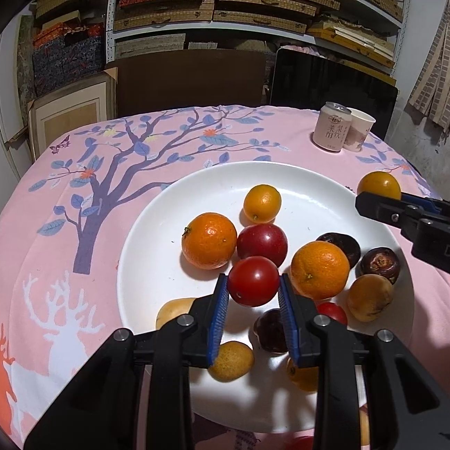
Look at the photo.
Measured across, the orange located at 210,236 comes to 0.040 metres.
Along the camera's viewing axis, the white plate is 0.106 metres out.
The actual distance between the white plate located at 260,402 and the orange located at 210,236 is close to 0.122 metres.
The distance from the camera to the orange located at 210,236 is 0.149 metres.
